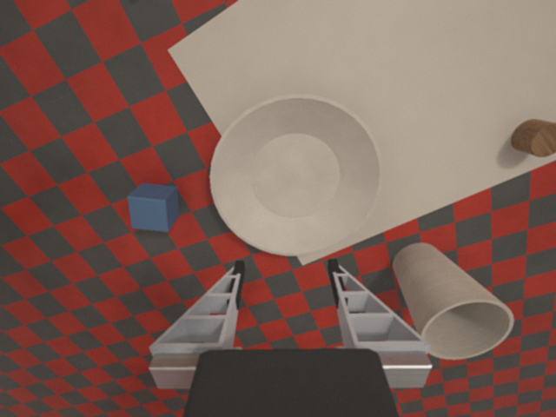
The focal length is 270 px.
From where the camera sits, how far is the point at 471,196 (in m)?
0.27

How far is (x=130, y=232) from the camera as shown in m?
0.29

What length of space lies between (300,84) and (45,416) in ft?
2.17

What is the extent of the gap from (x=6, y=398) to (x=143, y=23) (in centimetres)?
60.5

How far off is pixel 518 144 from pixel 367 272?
18.6 centimetres

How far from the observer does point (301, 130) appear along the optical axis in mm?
232

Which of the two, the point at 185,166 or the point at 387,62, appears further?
the point at 185,166

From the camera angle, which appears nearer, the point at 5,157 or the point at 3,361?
the point at 5,157

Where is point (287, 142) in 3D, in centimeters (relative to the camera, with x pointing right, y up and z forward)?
(0.9, 5.9, 23.9)

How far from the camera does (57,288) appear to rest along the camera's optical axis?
1.063ft

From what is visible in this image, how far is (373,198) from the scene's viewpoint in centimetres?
24.3

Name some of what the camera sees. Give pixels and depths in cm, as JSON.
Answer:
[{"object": "cylinder", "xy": [535, 137], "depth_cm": 21.8}, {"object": "block", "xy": [154, 207], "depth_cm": 23.6}, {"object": "cup", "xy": [445, 291], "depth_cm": 22.2}]

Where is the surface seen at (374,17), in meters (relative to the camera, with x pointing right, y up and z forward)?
(0.073, 0.143, 0.200)

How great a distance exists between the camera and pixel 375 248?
0.30 metres

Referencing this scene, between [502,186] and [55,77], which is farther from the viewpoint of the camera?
[502,186]

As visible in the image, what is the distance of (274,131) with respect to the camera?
0.757 ft

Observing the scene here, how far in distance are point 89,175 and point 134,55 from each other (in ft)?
0.40

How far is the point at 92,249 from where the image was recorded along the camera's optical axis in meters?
0.30
